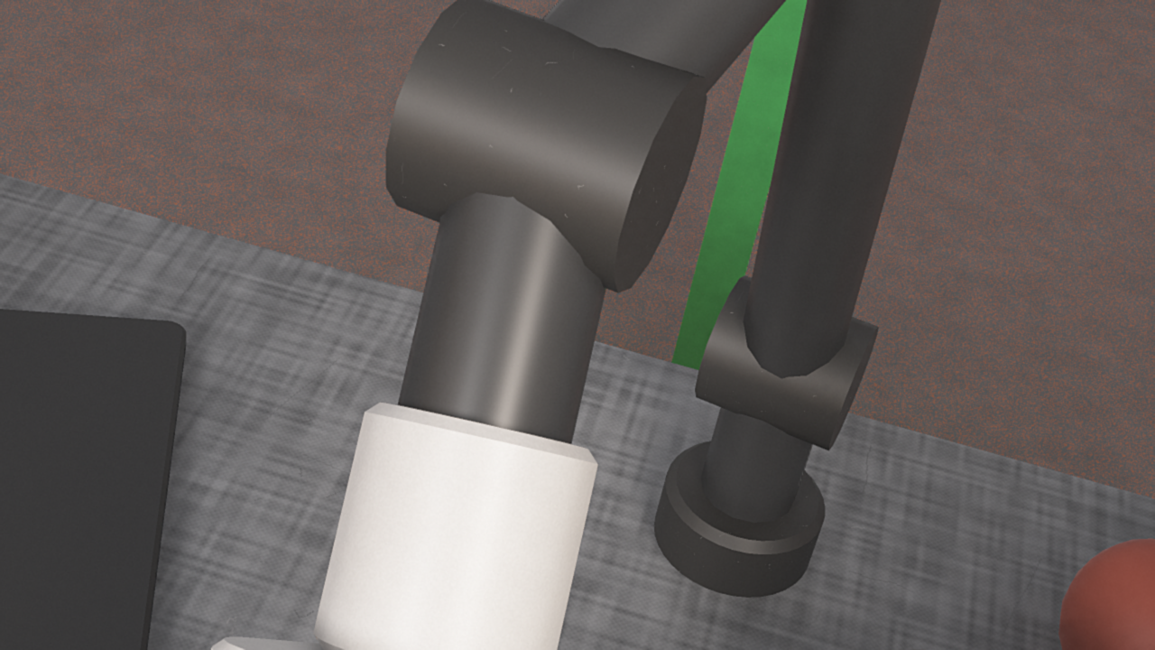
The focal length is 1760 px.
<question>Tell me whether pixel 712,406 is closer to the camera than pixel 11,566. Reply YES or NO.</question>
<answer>NO</answer>
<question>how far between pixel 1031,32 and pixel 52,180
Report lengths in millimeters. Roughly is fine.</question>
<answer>1877 mm</answer>
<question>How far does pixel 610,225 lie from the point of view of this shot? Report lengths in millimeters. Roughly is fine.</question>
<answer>397 mm</answer>
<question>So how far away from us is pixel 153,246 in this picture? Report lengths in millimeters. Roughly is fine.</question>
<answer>900 mm</answer>
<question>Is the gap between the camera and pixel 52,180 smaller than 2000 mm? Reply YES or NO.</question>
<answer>NO</answer>
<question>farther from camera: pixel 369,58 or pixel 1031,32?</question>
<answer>Pixel 1031,32</answer>
